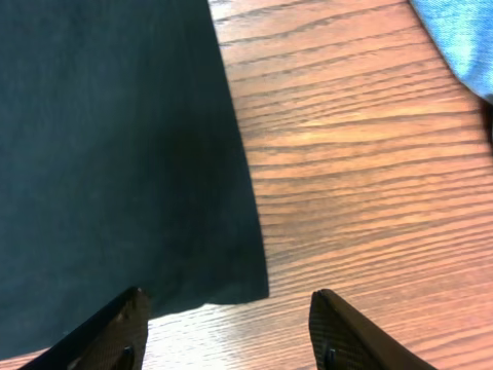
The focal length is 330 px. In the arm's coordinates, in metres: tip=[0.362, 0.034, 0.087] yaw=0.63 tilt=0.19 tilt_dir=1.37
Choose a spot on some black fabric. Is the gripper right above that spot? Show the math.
Black fabric: pixel (79, 199)
Going straight down, the gripper lands at: (204, 197)
Gap right in the image: about -0.066 m
Gap up in the image: about 0.001 m
Image right, in the arm's axes = (cos(yaw), sin(yaw)) = (cos(0.63), sin(0.63)) = (0.808, 0.589)
Image up, in the arm's axes = (-sin(yaw), cos(yaw)) = (-0.589, 0.808)
Move = gap right * image right + gap up * image up = -0.066 * (0.808, 0.589) + 0.001 * (-0.589, 0.808) = (-0.054, -0.038) m
New position = tip + move = (0.362, 0.034) + (-0.054, -0.038) = (0.308, -0.004) m
Distance to move = sqrt((-0.054)^2 + (-0.038)^2) = 0.066 m
Lined up (within 0.02 m)? 0.066 >= 0.02, so no
